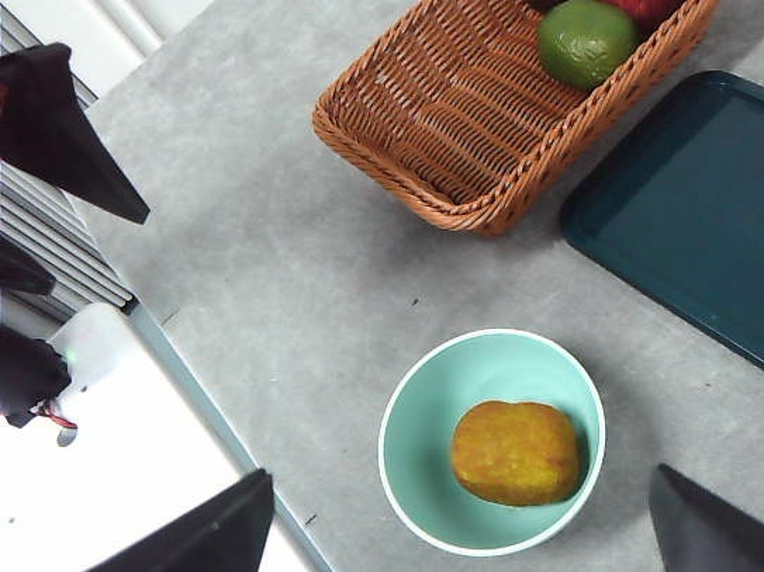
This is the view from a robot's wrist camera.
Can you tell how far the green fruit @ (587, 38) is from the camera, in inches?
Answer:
16.4 in
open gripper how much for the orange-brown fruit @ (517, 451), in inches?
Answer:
2.8 in
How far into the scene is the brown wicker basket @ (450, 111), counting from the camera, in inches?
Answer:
19.8 in
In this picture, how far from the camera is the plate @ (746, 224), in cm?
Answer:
38.7 cm
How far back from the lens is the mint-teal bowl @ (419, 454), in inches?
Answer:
14.3 in
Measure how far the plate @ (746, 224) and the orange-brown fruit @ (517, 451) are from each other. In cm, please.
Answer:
20.2 cm
